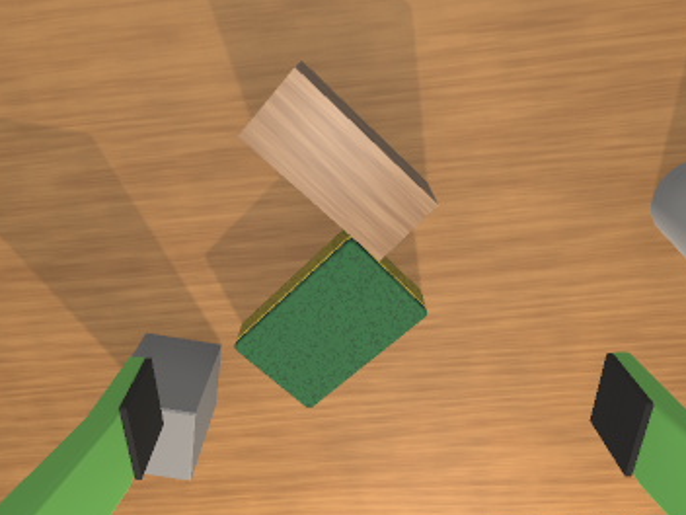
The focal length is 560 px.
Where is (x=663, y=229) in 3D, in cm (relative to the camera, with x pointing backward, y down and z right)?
(-35.1, -1.7, 19.6)

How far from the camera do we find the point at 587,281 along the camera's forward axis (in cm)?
38.6

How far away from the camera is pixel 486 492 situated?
462mm

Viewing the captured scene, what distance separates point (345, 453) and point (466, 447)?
0.318 feet

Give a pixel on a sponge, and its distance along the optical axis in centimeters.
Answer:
(330, 320), 36.2 centimeters

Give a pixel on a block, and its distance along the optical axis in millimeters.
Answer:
[340, 162], 307 millimeters

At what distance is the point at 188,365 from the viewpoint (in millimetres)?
375

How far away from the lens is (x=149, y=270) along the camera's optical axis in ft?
1.261

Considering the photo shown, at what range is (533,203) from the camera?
36.5 centimetres

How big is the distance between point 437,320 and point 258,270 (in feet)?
0.432

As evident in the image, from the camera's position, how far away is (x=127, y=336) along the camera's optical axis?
0.405 m

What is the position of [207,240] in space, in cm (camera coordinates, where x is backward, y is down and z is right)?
(-37.6, -1.1, -9.2)

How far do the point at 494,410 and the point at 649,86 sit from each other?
0.797 feet

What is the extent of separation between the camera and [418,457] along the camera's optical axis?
447mm

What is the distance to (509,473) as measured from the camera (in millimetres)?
453
